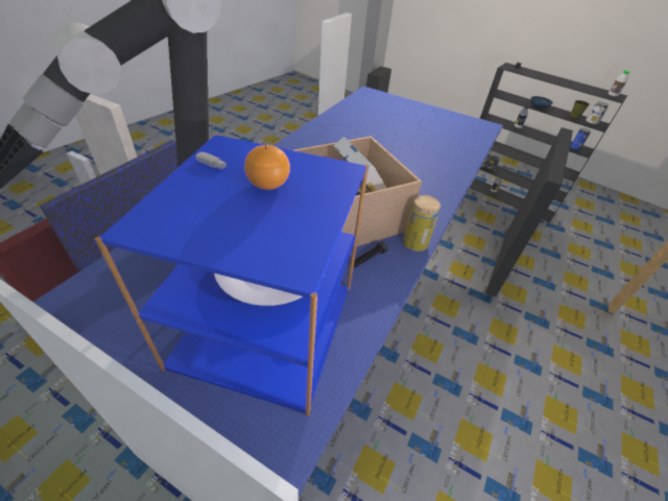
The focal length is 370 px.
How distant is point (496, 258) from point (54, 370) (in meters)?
2.430

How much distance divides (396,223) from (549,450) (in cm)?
126.8

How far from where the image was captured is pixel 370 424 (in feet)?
5.155

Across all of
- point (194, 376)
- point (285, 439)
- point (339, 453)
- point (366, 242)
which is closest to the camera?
point (285, 439)

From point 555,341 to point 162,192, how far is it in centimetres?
205.4

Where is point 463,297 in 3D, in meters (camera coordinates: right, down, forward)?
(0.738, 0.270, 2.113)

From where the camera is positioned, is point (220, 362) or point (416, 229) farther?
point (416, 229)

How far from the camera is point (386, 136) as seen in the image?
150.1cm

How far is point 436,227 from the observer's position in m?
1.104

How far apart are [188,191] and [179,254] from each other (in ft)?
0.455

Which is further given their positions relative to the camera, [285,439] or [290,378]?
[290,378]

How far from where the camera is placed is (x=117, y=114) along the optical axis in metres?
2.180

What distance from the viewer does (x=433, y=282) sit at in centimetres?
218.3

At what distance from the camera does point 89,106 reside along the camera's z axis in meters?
2.226

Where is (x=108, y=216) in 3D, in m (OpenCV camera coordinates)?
(-1.111, -0.167, 1.828)

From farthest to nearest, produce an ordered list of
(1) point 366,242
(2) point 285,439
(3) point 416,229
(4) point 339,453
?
(4) point 339,453 → (1) point 366,242 → (3) point 416,229 → (2) point 285,439

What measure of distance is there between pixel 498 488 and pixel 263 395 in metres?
1.242

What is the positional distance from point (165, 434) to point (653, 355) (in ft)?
7.640

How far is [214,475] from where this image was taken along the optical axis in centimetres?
68.5

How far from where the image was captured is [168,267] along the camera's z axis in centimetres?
91.5

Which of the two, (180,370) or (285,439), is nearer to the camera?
(285,439)

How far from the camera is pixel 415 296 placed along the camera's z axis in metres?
2.093

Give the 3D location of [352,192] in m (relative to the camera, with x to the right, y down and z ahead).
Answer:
(0.030, -0.094, 0.604)
